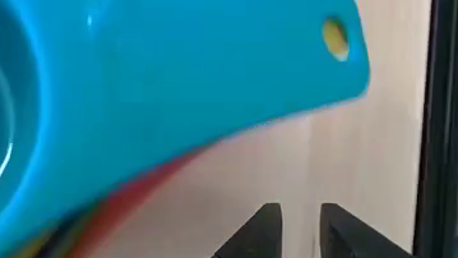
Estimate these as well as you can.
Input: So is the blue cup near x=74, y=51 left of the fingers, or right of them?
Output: left
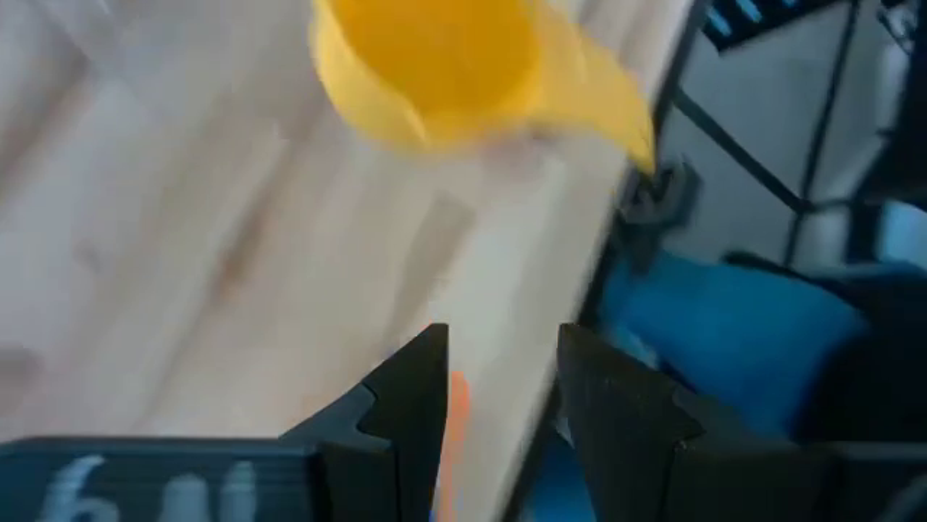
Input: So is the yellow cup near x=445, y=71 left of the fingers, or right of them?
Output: left
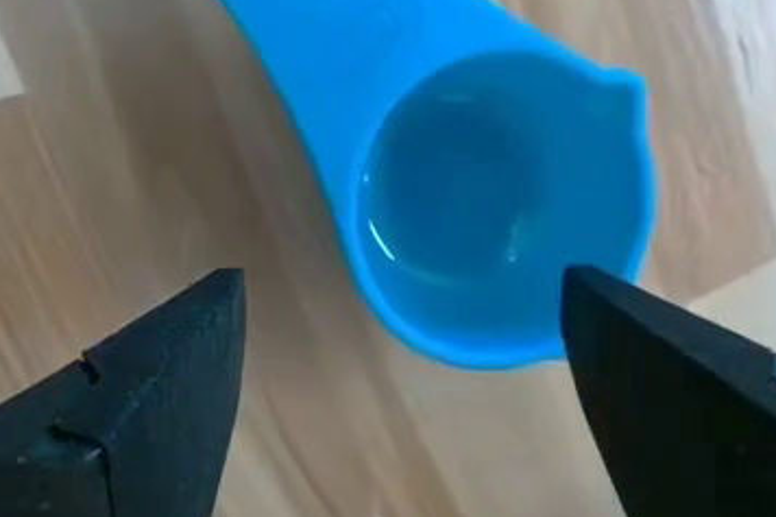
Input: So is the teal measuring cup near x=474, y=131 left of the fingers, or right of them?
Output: right
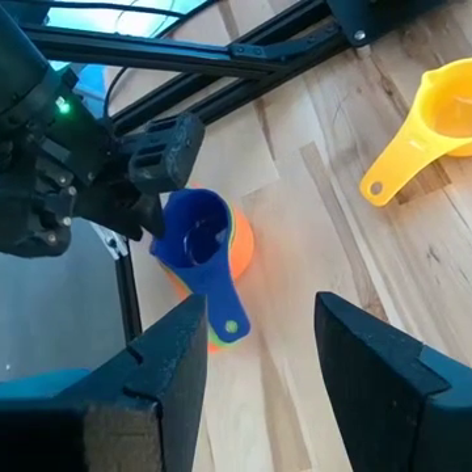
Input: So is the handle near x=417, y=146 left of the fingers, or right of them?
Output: right
